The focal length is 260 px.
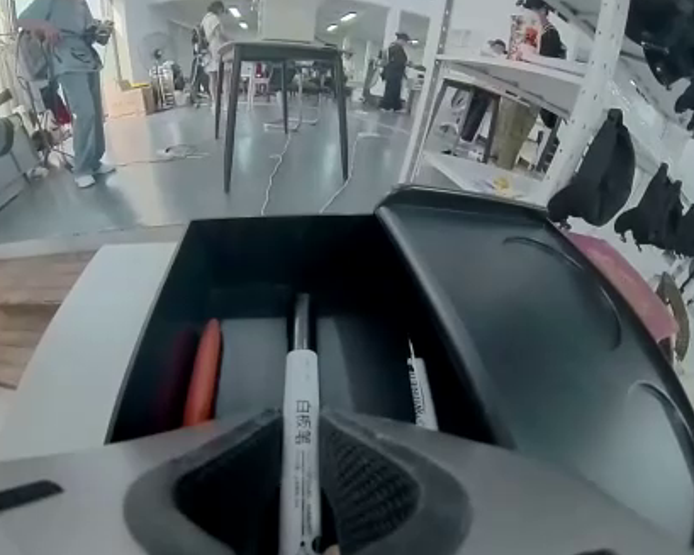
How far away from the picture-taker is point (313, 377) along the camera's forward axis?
0.113 metres

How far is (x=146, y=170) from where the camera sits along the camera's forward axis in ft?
4.471

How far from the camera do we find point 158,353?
8.1 centimetres

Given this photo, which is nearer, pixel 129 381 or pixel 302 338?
pixel 129 381

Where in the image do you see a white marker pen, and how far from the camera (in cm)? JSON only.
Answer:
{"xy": [299, 481], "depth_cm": 8.4}

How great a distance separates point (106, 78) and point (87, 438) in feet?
17.804

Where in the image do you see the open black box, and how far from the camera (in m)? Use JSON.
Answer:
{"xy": [141, 350], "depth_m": 0.070}

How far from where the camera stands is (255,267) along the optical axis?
15.1 cm

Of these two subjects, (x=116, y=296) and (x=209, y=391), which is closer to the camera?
(x=209, y=391)

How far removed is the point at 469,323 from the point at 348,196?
54.19 inches

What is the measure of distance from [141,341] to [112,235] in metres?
1.292

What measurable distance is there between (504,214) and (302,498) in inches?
7.45

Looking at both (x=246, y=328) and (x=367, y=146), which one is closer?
(x=246, y=328)

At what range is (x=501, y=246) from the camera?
131mm

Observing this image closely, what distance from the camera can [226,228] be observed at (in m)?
0.131

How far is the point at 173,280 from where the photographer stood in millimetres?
101

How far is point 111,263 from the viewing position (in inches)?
6.27

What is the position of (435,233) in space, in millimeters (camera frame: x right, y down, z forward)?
(45, -22, 128)

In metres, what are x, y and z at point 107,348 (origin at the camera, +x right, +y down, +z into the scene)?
(-0.144, 0.044, 0.111)
